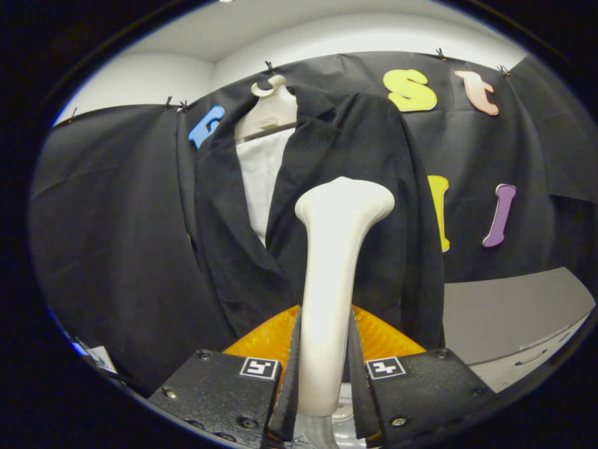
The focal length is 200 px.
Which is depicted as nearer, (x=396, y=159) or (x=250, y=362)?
(x=250, y=362)

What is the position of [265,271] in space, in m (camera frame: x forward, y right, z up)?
(0.283, -0.050, -0.078)

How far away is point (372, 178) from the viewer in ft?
0.719

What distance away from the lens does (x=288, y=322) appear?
116 millimetres

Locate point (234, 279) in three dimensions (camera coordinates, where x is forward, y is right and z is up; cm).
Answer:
(31.9, -11.2, -10.5)

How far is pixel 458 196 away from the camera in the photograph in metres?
0.526

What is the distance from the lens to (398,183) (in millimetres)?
224

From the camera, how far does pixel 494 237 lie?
489 mm

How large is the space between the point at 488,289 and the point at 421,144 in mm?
560

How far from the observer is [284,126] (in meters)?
0.258

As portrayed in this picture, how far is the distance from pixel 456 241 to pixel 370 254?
58.0 cm

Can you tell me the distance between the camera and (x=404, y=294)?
0.833 feet

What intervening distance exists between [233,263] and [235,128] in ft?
0.844

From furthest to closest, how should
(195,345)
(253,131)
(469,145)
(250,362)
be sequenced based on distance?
(195,345), (469,145), (253,131), (250,362)

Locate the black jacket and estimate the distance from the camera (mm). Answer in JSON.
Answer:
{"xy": [372, 149], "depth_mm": 219}

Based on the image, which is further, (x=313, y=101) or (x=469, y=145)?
(x=469, y=145)

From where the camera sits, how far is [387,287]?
0.229 metres

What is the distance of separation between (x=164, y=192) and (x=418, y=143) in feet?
3.681

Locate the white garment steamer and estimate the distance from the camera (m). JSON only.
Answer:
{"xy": [331, 273], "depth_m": 0.121}

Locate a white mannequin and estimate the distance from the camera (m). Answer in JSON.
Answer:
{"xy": [266, 116], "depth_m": 0.267}
